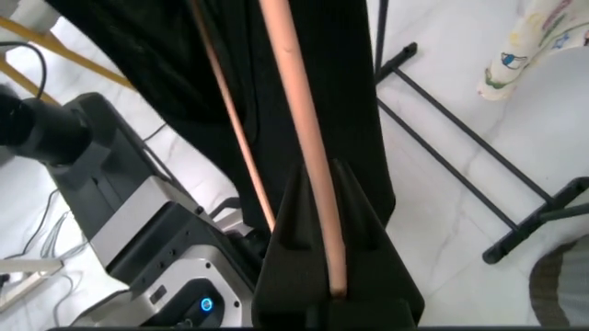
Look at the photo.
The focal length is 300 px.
Let me check the distance from point (561,279) to point (155,191). (Unit: inches) Just the number.
37.5
At what distance from the camera does point (101,102) appear? (Unit: inches) Just the number.
19.8
Which of point (561,279) and point (102,168) is at the front, depth-wise?
point (102,168)
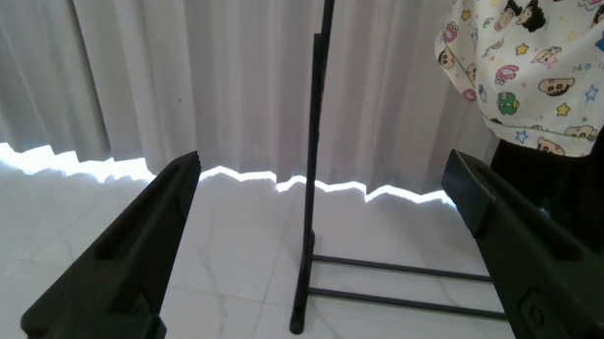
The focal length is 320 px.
Let me check the distance from point (275,48) to point (261,323). (Unit: inches) Just the number.
37.9
At what distance from the camera does point (294,281) appear? (Unit: inches) Just the number.
41.3
Which of point (503,113) and point (359,316) is at the front, depth-wise?
point (503,113)
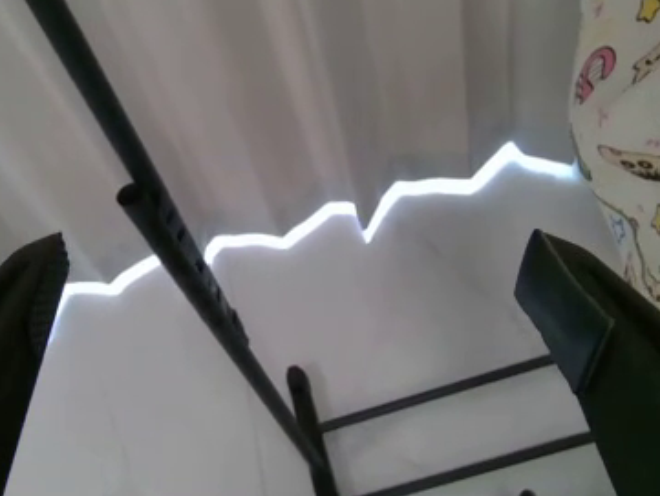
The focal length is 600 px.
Let me check the distance from point (529,218) to point (8,224). (Unit: inches) Just the number.
41.4
At what distance from the camera does point (584,473) appear? (Unit: inches) Just the number.
39.1
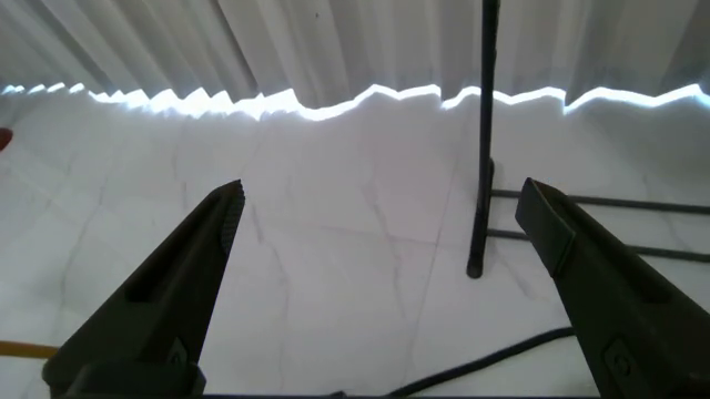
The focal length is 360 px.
Let me check the distance from point (528,356) to point (82,49). (Unit: inches) Just the number.
84.4
At what distance from the camera does point (423,110) appear? (Unit: inches) Just the number.
53.9
